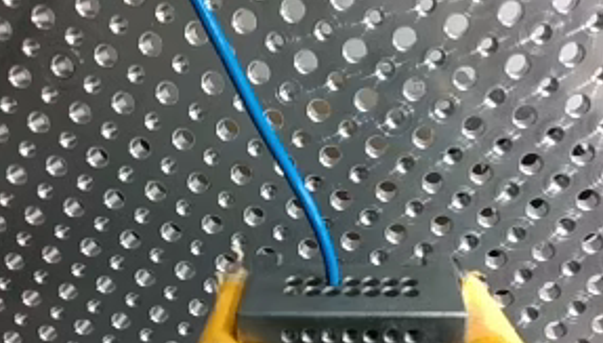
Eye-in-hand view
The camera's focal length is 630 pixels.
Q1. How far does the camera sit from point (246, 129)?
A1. Depth: 0.268 m.

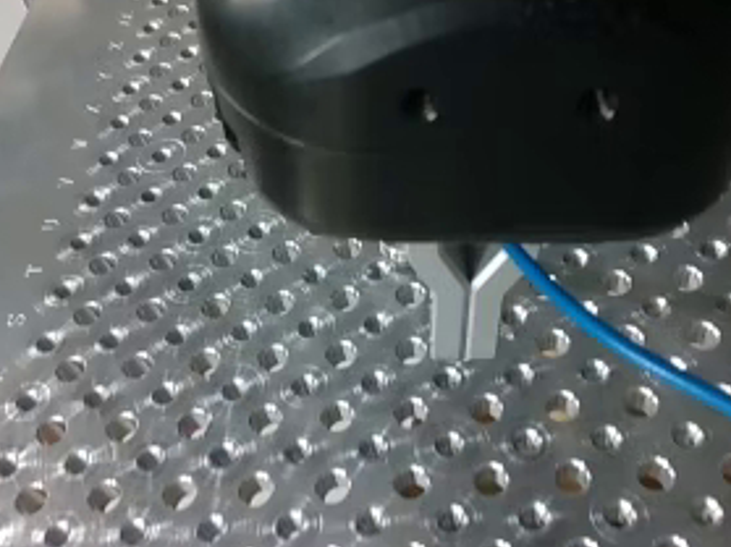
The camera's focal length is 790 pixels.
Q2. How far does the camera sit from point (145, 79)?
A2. Depth: 0.324 m.

